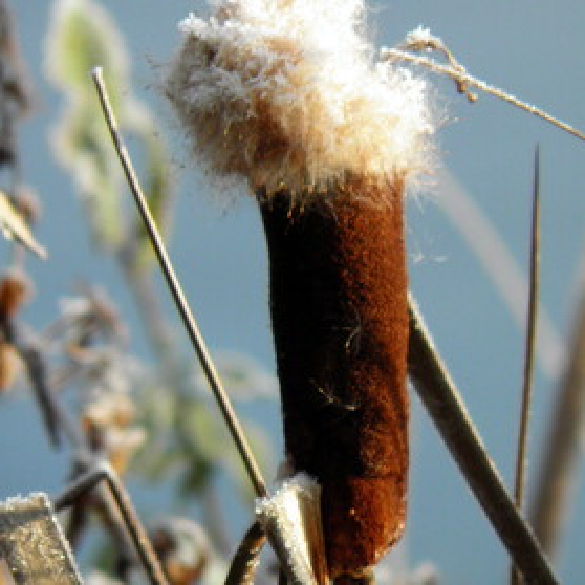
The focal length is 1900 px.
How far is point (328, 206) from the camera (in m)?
0.35
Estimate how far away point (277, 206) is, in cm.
35.4
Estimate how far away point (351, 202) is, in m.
0.35
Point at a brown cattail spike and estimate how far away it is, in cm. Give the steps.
Position in the image: (344, 357)
Edges: (332, 193), (361, 571)
Size in the image = sqrt((361 - 332)^2 + (571 - 193)^2) = 379 px
Actual size: about 7.0 cm
Distance from the camera = focal length * actual size / size in the image = 1900 * 7.0 / 379 = 35.1 cm
